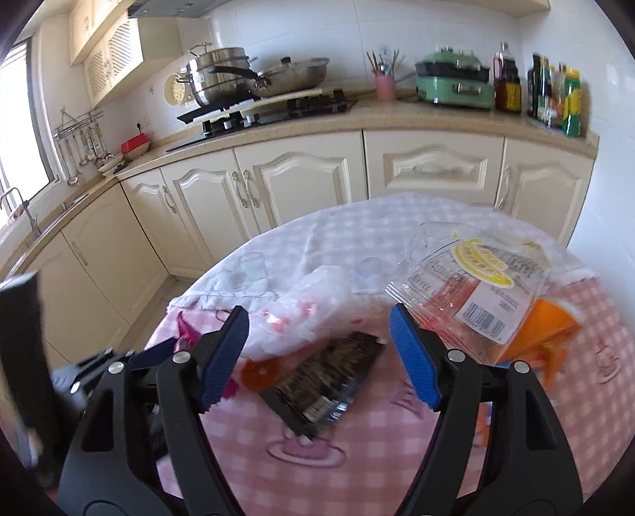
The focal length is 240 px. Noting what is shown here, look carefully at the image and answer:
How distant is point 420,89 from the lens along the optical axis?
69.7cm

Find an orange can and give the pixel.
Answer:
(552,326)

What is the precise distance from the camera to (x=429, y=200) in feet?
1.127

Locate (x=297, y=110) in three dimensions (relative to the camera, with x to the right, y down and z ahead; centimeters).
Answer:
(-8.4, -51.7, 84.0)

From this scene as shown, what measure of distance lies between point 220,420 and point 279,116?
896 millimetres

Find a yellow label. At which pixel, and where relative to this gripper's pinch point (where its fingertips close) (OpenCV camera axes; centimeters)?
(482, 263), offset (12.4, -2.2, 2.9)

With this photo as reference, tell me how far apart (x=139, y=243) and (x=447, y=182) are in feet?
4.863

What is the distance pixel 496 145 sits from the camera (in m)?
0.493

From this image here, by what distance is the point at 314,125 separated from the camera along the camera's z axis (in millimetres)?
604

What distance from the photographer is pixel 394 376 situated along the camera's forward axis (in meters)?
0.162

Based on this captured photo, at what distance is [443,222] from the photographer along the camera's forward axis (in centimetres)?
29.8

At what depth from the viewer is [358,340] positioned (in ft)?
0.576

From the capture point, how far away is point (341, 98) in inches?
31.67

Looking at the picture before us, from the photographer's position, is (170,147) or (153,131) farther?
(153,131)

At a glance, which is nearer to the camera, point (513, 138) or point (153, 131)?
point (513, 138)

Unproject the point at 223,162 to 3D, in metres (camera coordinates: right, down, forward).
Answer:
(-0.322, -0.277, 0.750)

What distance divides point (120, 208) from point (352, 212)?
1276mm

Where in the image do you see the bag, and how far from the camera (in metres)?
(306, 314), 0.168 metres

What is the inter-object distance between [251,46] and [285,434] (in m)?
1.414

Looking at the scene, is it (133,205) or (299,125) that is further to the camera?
(133,205)

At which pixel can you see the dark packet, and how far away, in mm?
(330,381), 159 mm
